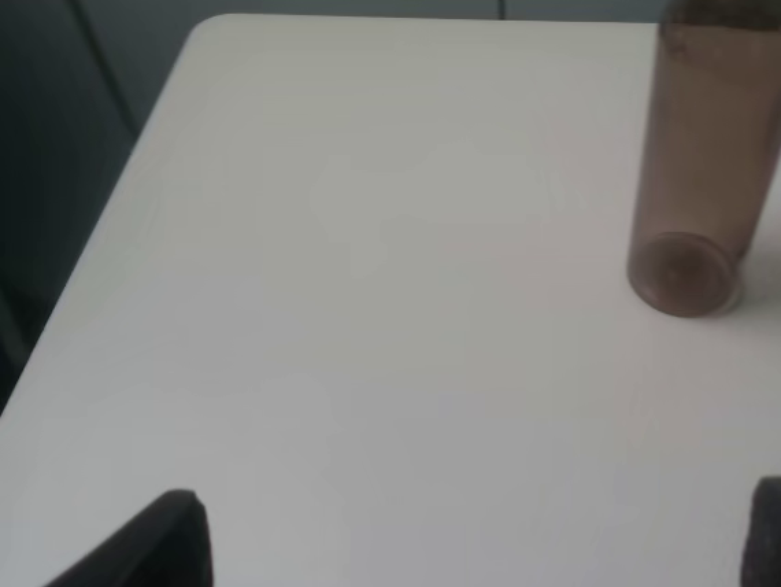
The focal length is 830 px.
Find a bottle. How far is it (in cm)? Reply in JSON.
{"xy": [713, 159], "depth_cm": 36.7}
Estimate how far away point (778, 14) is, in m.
0.321
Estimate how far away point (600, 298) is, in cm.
46.9
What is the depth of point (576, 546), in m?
0.375
